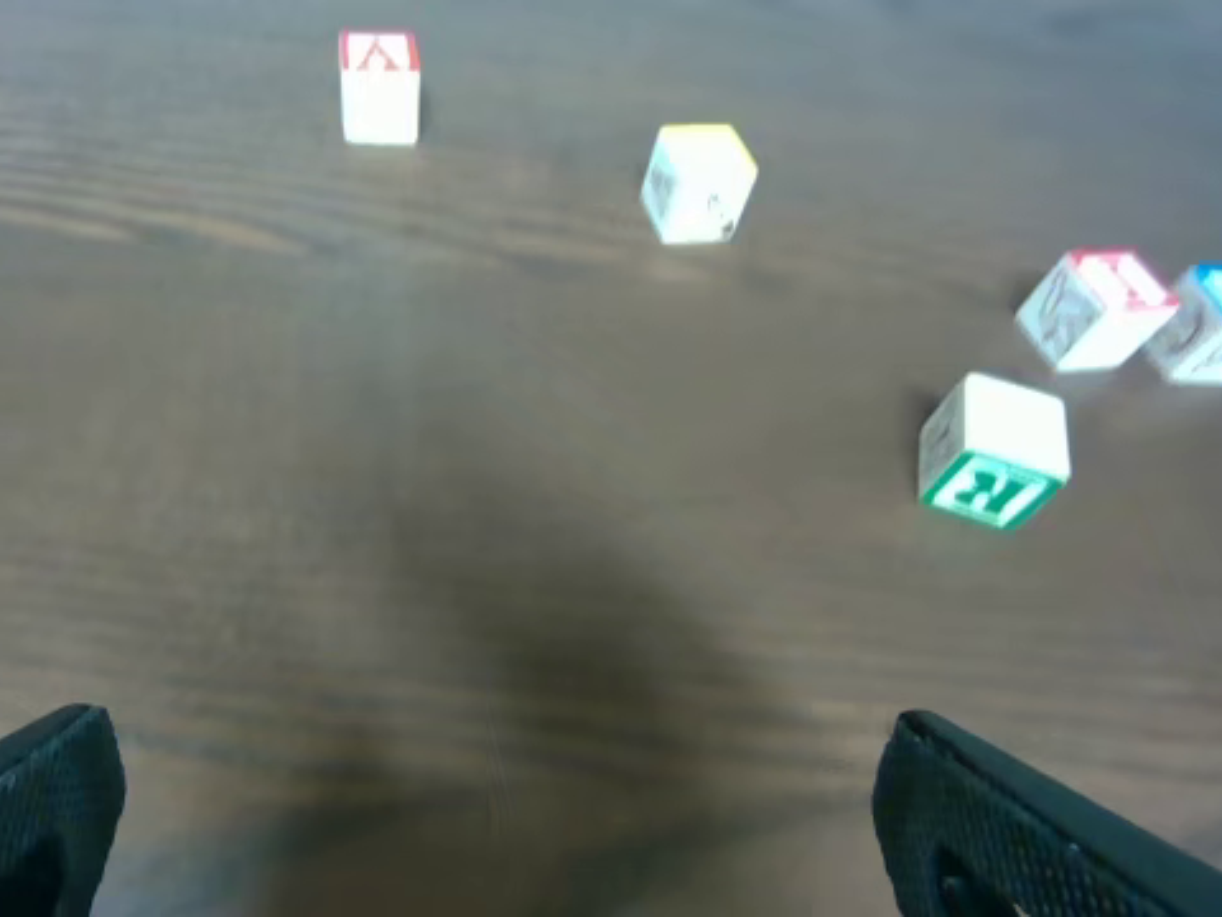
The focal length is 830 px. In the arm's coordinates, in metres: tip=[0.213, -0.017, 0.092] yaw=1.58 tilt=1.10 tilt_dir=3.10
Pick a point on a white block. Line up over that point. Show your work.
White block: pixel (1101, 304)
Going straight down, the gripper lands at: (436, 901)
Gap right in the image: about 0.218 m
Gap up in the image: about 0.181 m
Image right, in the arm's axes = (cos(yaw), sin(yaw)) = (cos(1.58), sin(1.58)) = (-0.009, 1.000)
Image up, in the arm's axes = (-sin(yaw), cos(yaw)) = (-1.000, -0.009)
Move = gap right * image right + gap up * image up = 0.218 * (-0.009, 1.000) + 0.181 * (-1.000, -0.009) = (-0.183, 0.216) m
Target = tip + move = (0.213, -0.017) + (-0.183, 0.216) = (0.030, 0.199) m
Length of the move = sqrt((-0.183)^2 + 0.216^2) = 0.283 m
Lined up before the move (within 0.02 m)? 0.283 >= 0.02, so no
